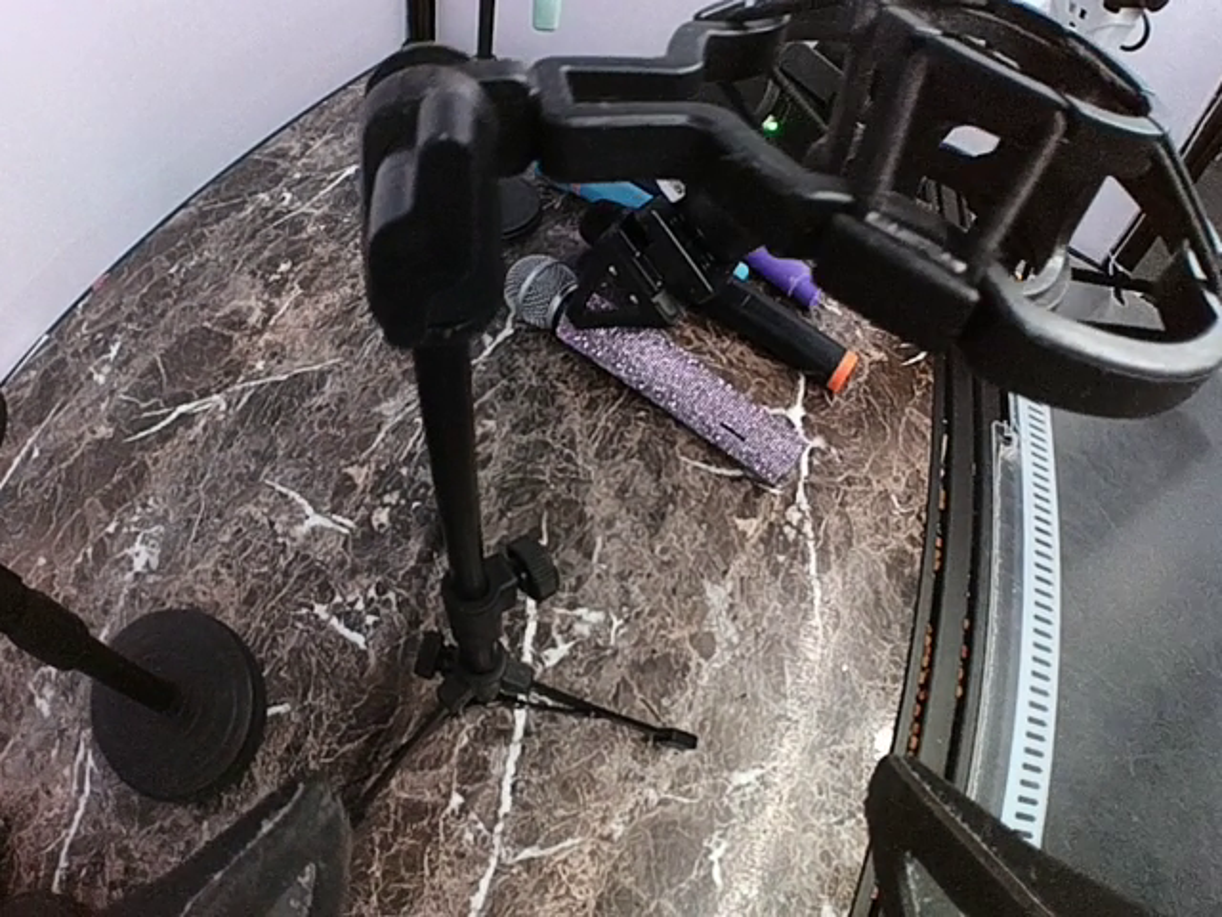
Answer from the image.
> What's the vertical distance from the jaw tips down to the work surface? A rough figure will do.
The drop is 9 inches.
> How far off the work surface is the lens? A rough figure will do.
The camera is at 14 inches.
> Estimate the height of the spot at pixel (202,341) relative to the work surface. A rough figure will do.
Its height is 0 inches.
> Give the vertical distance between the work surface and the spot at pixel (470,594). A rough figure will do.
It's 6 inches up.
